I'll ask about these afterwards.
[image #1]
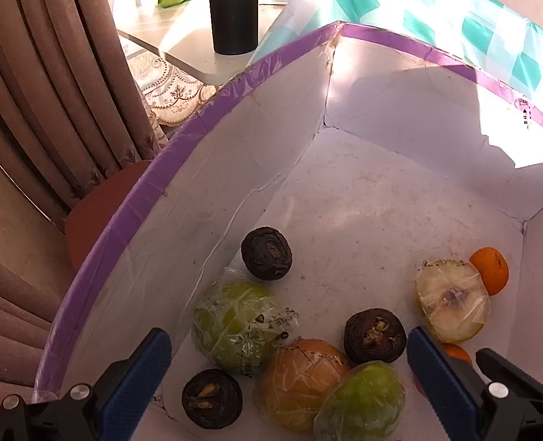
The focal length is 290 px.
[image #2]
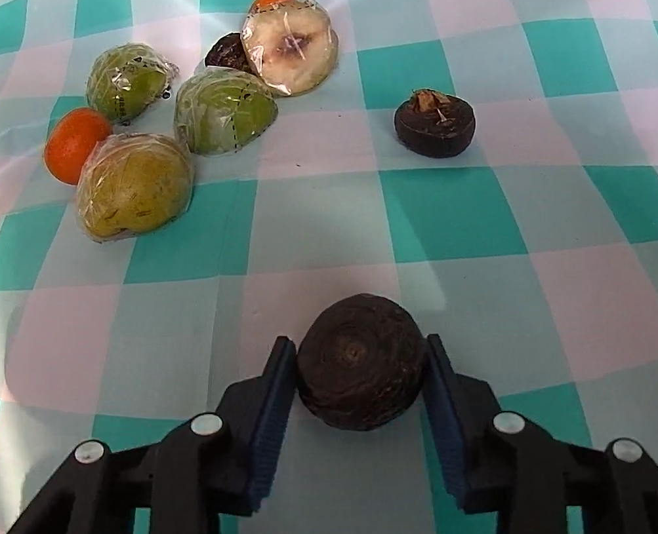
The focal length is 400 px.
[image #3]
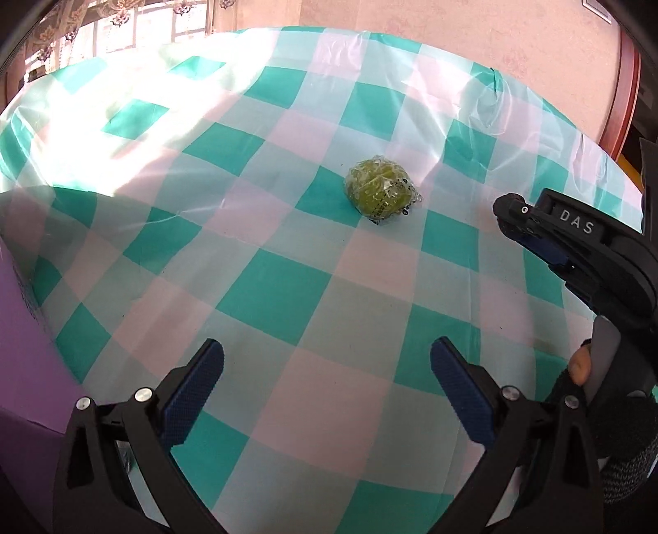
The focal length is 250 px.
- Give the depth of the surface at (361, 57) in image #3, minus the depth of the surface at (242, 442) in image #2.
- 0.122 meters
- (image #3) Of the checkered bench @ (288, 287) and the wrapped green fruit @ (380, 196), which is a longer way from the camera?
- The wrapped green fruit
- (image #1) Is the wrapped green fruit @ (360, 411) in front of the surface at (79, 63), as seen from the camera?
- Yes
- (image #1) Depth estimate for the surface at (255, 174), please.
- About 0.204 meters
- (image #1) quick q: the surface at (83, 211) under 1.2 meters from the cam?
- Yes
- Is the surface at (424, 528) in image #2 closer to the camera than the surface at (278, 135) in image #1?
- Yes
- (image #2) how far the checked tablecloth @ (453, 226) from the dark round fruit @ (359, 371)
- About 0.085 meters
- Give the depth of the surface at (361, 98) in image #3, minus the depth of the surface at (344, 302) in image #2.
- 0.100 meters
